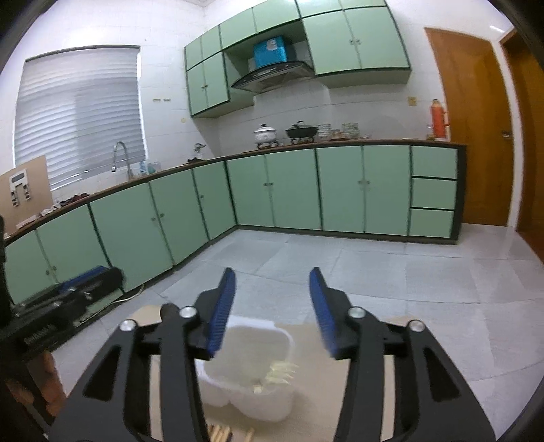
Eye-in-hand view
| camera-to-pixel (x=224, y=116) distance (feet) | 8 |
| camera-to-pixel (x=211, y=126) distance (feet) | 8 |
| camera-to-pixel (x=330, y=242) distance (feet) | 5 |
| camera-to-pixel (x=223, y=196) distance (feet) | 7 |
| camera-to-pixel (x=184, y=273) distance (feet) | 5 |
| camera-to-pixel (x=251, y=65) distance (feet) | 6 |
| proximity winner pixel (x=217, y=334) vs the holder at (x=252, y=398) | pixel (x=217, y=334) |
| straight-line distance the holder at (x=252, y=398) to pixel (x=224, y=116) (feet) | 9 |
